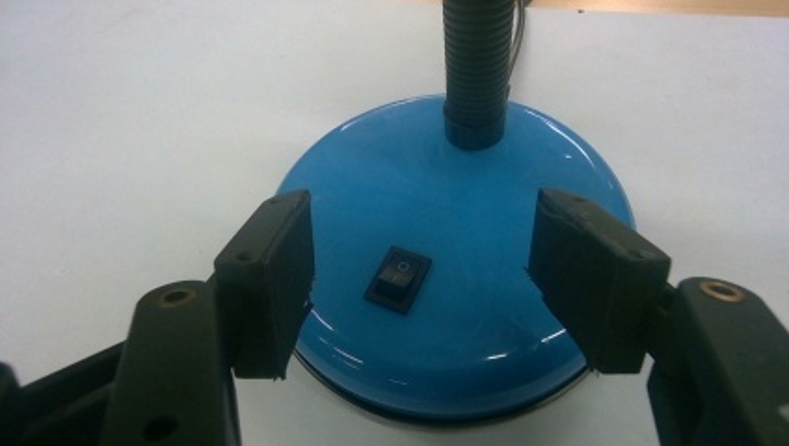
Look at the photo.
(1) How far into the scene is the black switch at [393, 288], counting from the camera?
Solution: ~12.8 cm
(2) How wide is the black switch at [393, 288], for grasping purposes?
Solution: ~1.4 cm
